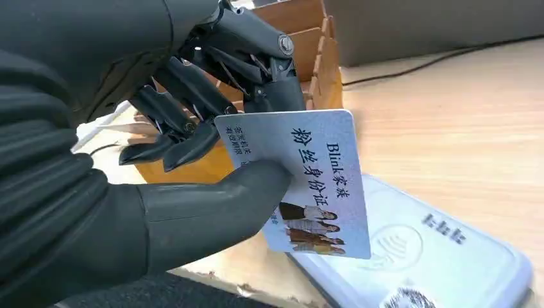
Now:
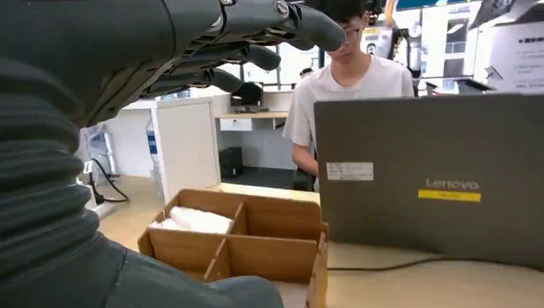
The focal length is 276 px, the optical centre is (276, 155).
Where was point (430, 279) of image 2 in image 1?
[448, 70]
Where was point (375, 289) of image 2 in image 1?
[390, 89]
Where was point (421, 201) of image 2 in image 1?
out of view
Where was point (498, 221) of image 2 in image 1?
out of view
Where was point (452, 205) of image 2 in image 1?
out of view
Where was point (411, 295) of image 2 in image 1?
[427, 85]
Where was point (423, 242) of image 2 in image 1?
[440, 39]
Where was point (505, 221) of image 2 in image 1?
out of view
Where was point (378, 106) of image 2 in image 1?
out of view
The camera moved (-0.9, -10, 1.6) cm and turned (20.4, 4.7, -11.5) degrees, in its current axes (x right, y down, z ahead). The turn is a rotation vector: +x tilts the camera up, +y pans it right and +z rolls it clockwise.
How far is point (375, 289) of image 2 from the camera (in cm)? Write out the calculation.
Same point in image 1: (390, 89)
Lens distortion: small
With the camera's turn undone = (390, 89) rotated by (-20.4, -4.7, 11.5) degrees = (364, 209)
Disparity in y = 209 - 289 = -80 px
Pixels from centre = 209 - 155 = 54 px
Depth = (focal length * move down - pixels from centre * move ahead) / disparity = (276 * (-10) - 54 * 1.6) / (-80) = (-2760 - 86.4) / (-80) = -2846.4 / (-80) = 35.6 cm
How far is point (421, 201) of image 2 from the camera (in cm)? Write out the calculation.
Same point in image 1: out of view, so can't triangulate
Estimated depth ≈ 37.3 cm
